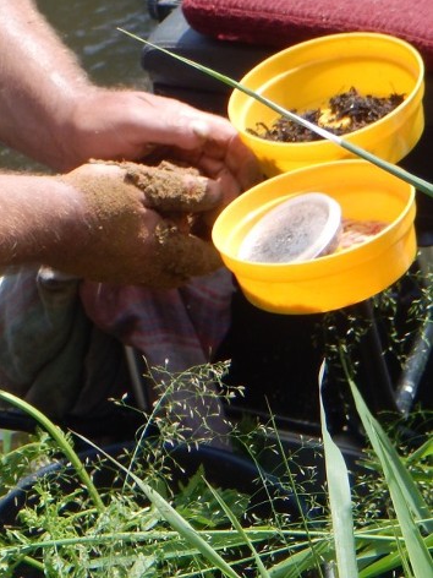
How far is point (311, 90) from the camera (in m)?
3.40
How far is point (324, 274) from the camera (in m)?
3.21
